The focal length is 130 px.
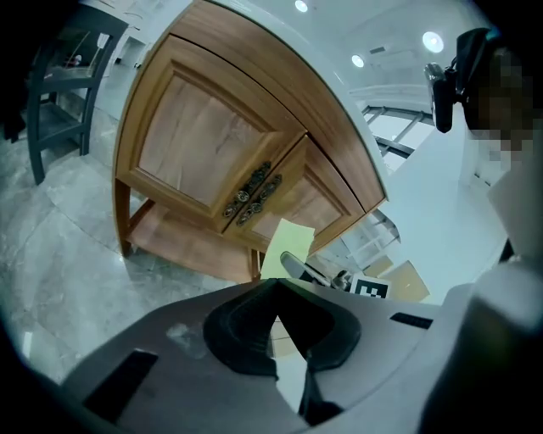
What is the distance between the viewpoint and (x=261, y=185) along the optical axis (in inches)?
9.09

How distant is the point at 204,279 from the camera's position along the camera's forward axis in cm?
52.7

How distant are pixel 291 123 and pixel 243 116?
0.238 ft

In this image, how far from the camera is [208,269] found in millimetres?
460

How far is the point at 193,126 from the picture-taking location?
158 mm

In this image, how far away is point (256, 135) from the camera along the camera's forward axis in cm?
18.3

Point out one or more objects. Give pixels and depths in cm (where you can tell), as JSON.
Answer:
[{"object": "cloth", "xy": [287, 248], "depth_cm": 24.2}, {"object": "wooden cabinet", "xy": [213, 144], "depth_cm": 18.2}, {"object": "dark chair", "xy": [58, 92]}]

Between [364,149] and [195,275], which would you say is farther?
[195,275]

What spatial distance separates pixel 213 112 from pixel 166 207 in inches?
8.09

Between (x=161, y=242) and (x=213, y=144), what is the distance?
43.9 cm

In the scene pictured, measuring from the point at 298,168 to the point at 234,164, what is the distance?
0.112 metres

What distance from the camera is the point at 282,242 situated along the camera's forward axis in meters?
0.243

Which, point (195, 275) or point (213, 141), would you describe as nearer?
point (213, 141)

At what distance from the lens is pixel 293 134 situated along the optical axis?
183 millimetres

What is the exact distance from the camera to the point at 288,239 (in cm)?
24.0

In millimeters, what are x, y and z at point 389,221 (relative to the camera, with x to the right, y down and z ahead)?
(1780, 97, 1584)

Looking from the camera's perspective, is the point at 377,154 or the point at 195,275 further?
the point at 195,275

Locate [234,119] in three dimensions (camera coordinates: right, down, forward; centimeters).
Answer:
(-5.9, -14.6, 16.4)
